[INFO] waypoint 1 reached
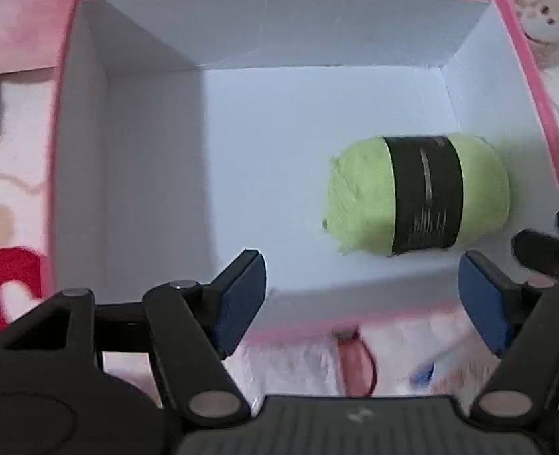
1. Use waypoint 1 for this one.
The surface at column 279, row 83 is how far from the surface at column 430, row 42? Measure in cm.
12.0
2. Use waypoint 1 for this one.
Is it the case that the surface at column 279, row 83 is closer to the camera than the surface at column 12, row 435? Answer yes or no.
no
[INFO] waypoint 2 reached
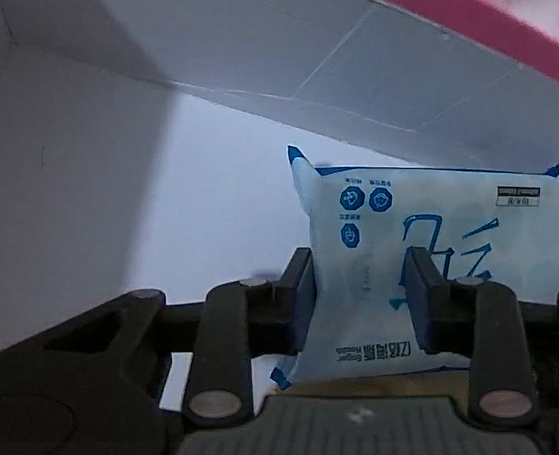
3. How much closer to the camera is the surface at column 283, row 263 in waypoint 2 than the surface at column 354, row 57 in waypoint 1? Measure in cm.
16.5
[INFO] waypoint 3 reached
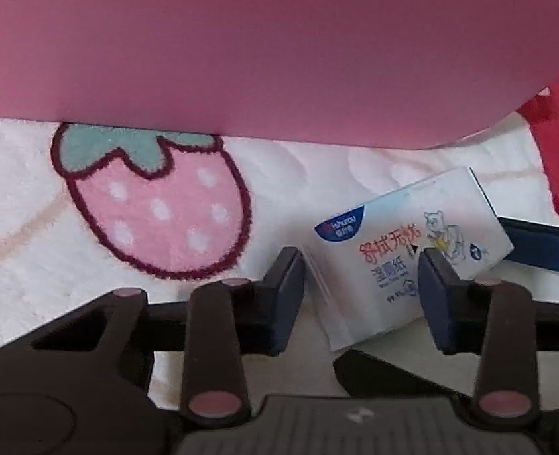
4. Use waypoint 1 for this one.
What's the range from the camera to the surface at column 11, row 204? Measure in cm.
31.9
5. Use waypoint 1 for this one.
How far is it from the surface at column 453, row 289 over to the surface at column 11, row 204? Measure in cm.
32.3
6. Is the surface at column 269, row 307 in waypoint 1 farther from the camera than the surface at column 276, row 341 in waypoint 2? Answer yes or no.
yes
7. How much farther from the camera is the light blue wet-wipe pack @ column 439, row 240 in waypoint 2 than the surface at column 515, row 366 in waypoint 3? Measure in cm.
8.9
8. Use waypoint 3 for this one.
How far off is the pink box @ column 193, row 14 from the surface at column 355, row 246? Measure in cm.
8.6
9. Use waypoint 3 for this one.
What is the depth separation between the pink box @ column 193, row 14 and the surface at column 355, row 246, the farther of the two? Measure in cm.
4.5
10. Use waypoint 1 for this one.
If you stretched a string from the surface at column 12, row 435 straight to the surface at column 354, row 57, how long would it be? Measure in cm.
35.4
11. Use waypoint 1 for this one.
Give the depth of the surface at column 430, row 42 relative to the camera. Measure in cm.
34.4
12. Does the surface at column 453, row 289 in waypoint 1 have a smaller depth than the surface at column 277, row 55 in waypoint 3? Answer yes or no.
no
